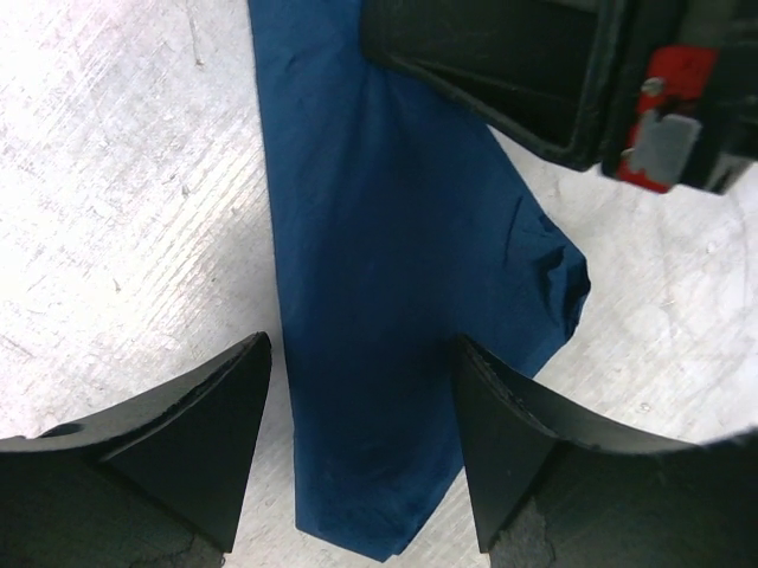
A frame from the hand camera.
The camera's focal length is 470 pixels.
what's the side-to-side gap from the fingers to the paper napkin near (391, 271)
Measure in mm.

right: 9 millimeters

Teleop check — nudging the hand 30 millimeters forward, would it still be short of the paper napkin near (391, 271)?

no

